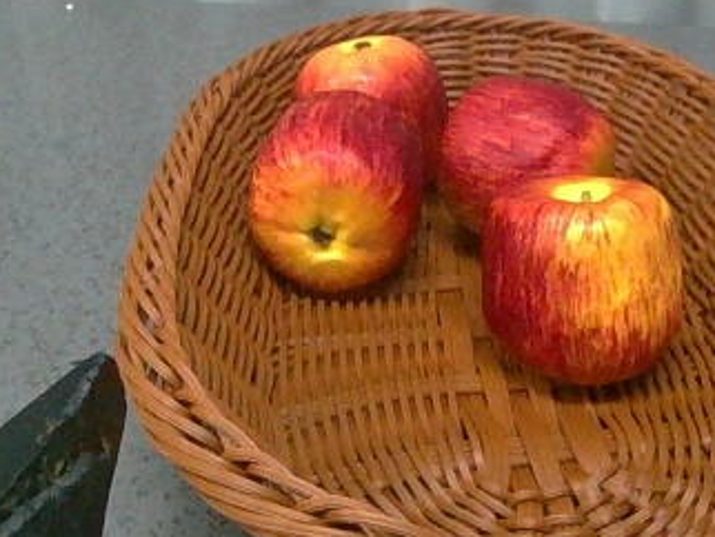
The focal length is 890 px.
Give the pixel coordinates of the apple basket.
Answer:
[358,500]

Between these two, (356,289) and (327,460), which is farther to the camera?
(356,289)

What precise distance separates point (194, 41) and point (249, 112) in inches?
9.28

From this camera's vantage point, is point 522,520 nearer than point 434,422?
Yes

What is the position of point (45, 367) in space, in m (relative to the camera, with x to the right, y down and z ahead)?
(-0.111, 0.035, 0.326)

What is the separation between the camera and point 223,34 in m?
0.599

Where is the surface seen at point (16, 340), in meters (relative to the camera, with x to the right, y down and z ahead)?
(-0.126, 0.026, 0.337)

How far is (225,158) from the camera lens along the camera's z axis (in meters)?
0.347

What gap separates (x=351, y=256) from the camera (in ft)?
1.051

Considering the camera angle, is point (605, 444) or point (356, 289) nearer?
point (605, 444)

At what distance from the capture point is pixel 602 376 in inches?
10.94

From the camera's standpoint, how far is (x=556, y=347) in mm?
274

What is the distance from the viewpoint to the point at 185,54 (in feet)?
1.874

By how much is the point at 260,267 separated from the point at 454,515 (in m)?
0.122

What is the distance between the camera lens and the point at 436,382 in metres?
0.303

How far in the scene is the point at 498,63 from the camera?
0.440 m

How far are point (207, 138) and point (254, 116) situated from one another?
4.9 cm

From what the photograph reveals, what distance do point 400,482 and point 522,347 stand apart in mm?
57
